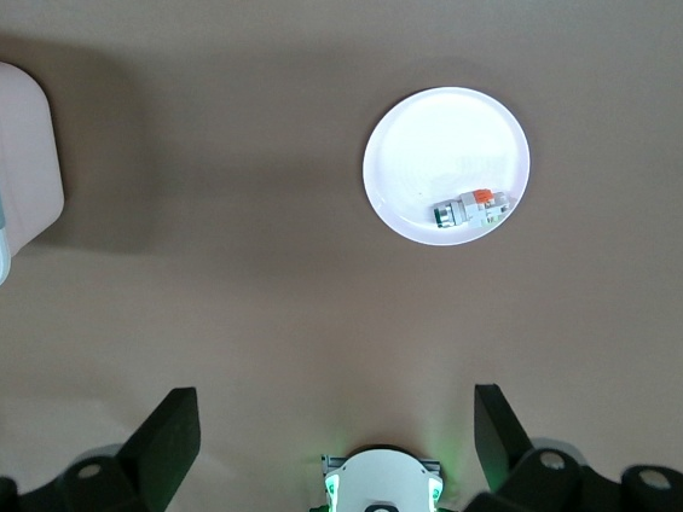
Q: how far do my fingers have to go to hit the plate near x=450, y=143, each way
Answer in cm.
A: right: 10.6, up: 10.8, forward: 37.4
